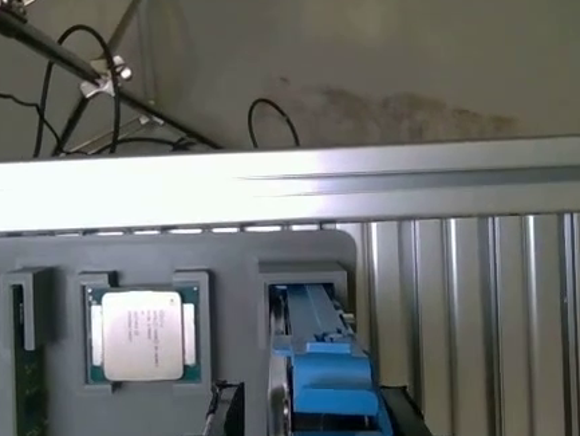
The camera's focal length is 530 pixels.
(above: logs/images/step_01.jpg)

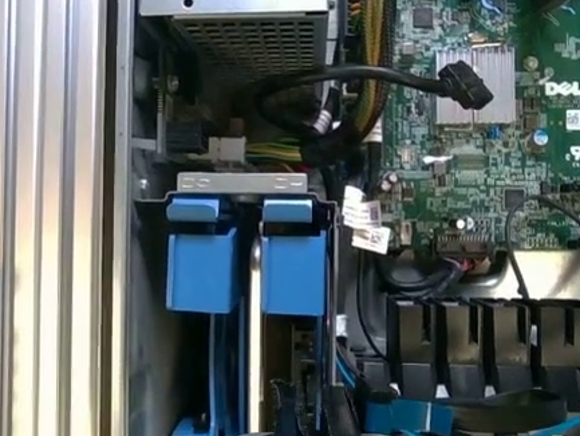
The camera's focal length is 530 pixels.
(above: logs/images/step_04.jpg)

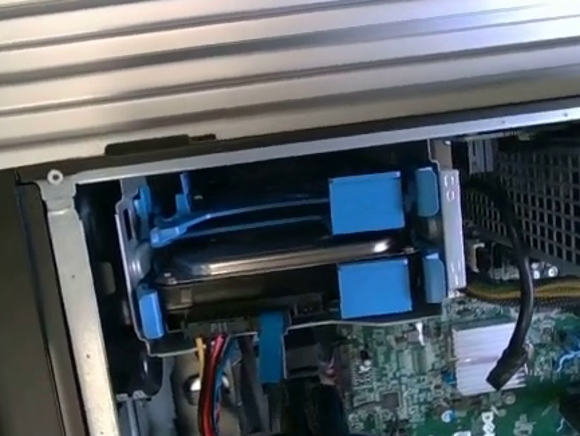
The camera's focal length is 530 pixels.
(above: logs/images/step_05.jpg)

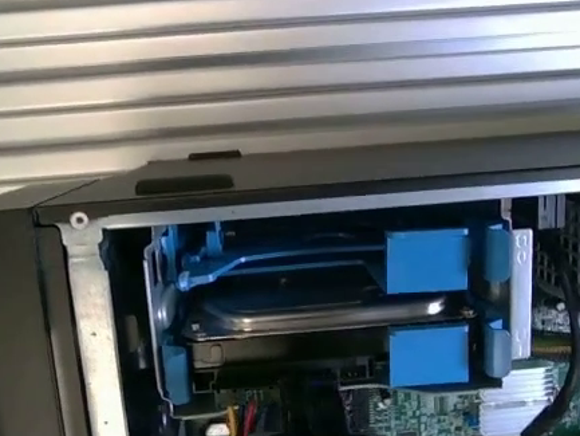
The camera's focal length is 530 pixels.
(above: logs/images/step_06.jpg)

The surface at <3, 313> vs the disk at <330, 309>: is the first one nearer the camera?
Yep.
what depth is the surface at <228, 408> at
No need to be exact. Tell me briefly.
The surface at <228, 408> sits about 17 cm away.
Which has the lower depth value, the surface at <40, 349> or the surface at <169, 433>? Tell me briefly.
The surface at <40, 349> is nearer.
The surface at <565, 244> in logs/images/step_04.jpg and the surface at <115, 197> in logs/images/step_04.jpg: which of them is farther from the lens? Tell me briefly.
The surface at <565, 244> in logs/images/step_04.jpg is the farther one.
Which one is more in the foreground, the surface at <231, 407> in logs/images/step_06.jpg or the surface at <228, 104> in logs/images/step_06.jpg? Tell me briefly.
The nearer one is the surface at <231, 407> in logs/images/step_06.jpg.
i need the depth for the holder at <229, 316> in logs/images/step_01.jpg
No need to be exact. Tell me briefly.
The holder at <229, 316> in logs/images/step_01.jpg sits about 26 cm away.
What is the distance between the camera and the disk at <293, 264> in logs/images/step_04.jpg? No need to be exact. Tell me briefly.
It's 18 cm away.
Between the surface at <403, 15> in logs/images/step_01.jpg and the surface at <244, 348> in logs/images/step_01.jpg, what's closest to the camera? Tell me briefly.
The nearer one is the surface at <244, 348> in logs/images/step_01.jpg.
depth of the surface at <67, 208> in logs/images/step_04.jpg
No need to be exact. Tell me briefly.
35 cm from the camera.
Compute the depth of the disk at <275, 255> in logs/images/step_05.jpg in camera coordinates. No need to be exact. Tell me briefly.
Around 20 cm.
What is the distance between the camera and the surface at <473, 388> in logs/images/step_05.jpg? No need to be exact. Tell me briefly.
35 cm.
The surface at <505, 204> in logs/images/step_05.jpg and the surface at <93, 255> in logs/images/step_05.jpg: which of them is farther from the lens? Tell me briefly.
My answer is the surface at <505, 204> in logs/images/step_05.jpg.
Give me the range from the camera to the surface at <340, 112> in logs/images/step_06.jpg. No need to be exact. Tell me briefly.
Approximately 32 cm.
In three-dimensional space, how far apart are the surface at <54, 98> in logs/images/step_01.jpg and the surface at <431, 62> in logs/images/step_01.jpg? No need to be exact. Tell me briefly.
roughly 79 cm
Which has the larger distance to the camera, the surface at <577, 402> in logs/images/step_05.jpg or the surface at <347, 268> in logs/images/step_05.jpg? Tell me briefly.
Looks like the surface at <577, 402> in logs/images/step_05.jpg.
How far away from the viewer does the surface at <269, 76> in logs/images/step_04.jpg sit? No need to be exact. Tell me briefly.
Approximately 24 cm.
